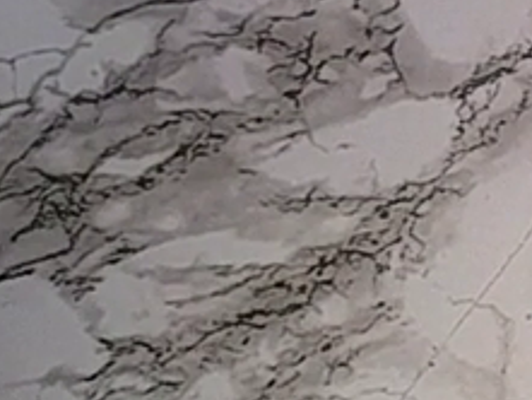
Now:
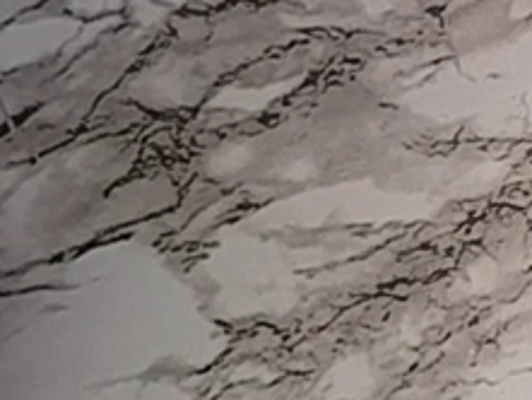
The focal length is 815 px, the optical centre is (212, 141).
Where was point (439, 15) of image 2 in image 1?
[295, 97]
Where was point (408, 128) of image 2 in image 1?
[264, 189]
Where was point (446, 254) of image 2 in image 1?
[299, 291]
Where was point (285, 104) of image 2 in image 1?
[159, 171]
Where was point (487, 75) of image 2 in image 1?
[338, 146]
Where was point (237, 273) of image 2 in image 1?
[117, 302]
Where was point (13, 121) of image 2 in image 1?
out of view
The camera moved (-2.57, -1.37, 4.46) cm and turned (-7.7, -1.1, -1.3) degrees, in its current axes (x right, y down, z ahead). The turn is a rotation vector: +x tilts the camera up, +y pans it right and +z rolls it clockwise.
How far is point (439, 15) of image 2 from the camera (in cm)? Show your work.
In image 1: (295, 97)
Lens distortion: too large to triangulate
Depth ≈ 19.2 cm
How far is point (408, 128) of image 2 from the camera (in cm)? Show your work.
In image 1: (264, 189)
Lens distortion: small
With the camera's turn undone = (264, 189) rotated by (7.7, 1.1, 1.3) degrees = (280, 81)
Shift in x = 280 - 408 = -128 px
Pixels from centre = 280 - 212 = 68 px
Depth = (focal length × move right - pixels from centre × move ahead) / shift = (815 × (-2.57) - 68 × 4.46) / (-128) = (-2094.55 - 303.28) / (-128) = -2397.83 / (-128) = 18.7 cm
